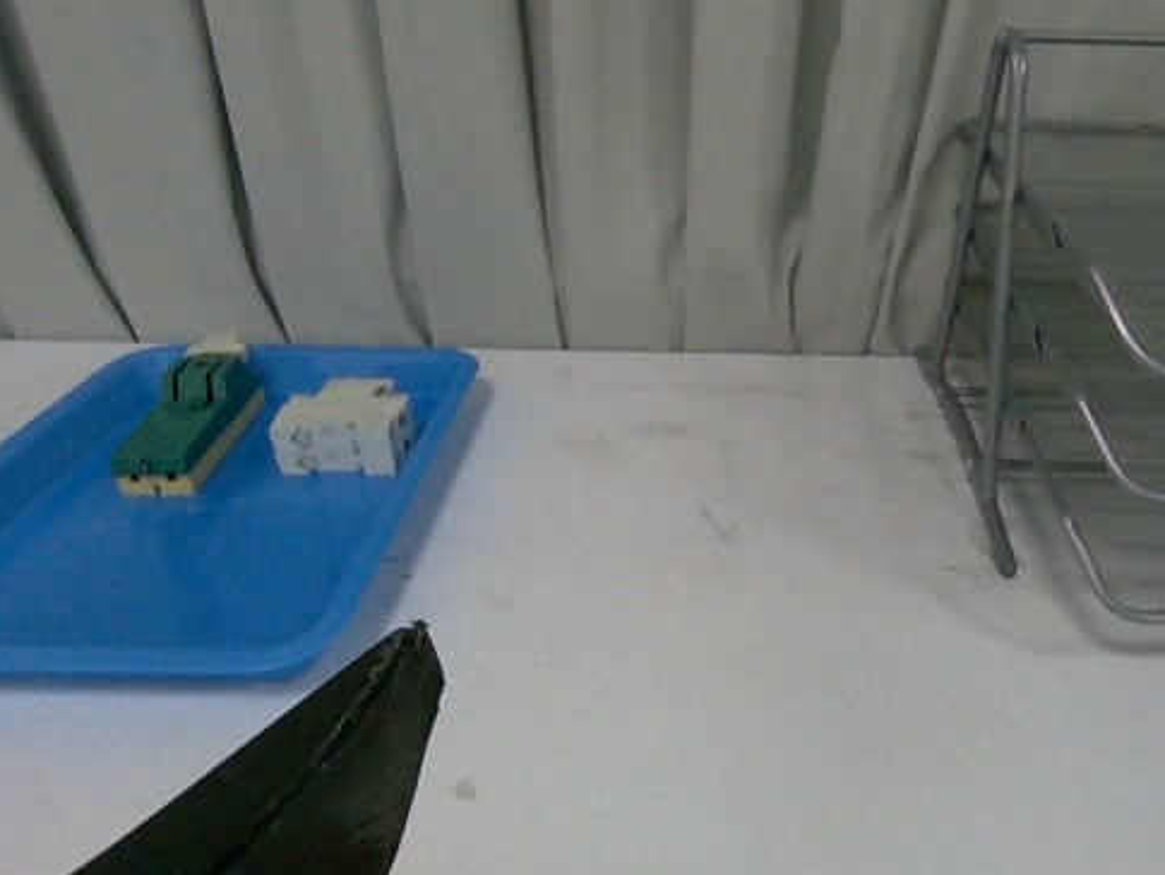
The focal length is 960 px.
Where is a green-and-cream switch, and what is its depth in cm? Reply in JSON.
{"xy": [188, 421], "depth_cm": 59.0}
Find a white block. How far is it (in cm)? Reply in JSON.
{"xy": [342, 429], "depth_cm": 58.2}
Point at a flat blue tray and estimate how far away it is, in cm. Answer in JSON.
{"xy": [102, 578], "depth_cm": 51.4}
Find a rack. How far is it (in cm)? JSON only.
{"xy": [995, 301], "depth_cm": 53.2}
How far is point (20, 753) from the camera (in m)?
0.413
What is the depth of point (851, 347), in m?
0.751
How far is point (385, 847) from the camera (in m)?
0.090
